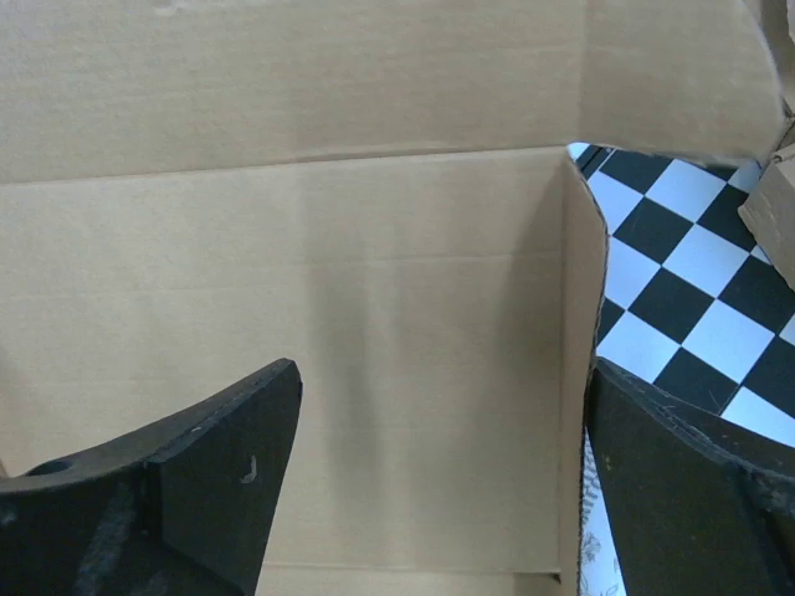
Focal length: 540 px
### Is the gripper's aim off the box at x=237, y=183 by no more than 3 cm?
No.

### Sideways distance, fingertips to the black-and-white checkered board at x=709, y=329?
15.1 cm to the right.

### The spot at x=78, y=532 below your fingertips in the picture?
Yes.

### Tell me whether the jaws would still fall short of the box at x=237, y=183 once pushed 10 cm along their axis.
No.

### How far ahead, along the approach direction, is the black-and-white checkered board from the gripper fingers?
10.0 cm.

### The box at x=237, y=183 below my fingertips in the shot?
No.

